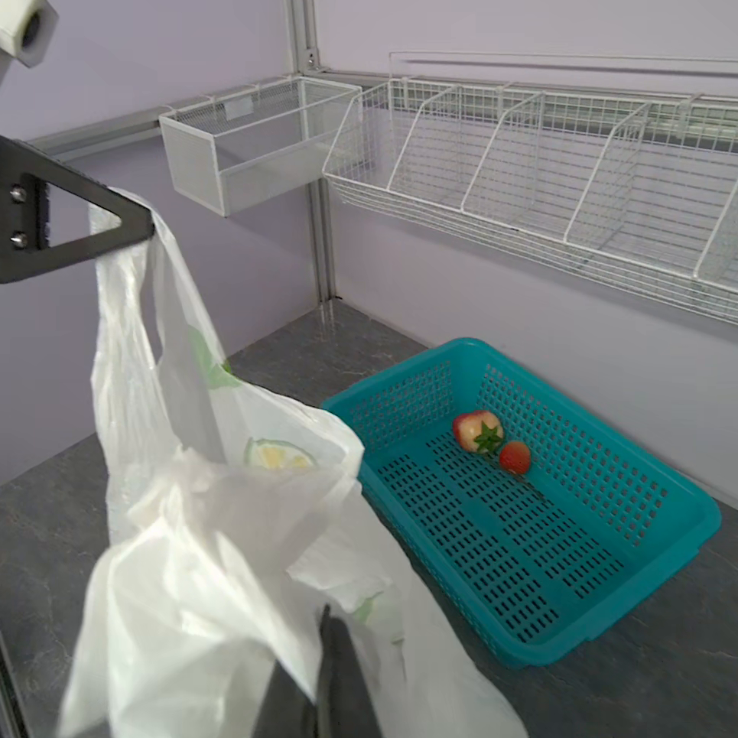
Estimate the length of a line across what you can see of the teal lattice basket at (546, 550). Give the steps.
Physical span ≈ 35.7 cm
Opposite edges: (420, 354), (630, 609)
Span in pixels = √((630 - 420)² + (609 - 354)²) = 330 px
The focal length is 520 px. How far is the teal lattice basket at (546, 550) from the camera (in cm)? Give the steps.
Distance from the camera = focal length · physical span / span in pixels = 520 · 35.7 / 330 = 56.3 cm
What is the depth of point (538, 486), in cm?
64.4
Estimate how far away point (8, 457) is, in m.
0.773
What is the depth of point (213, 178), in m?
0.674
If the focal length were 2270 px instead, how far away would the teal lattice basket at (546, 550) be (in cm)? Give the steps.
Distance from the camera = focal length · physical span / span in pixels = 2270 · 35.7 / 330 = 245.6 cm
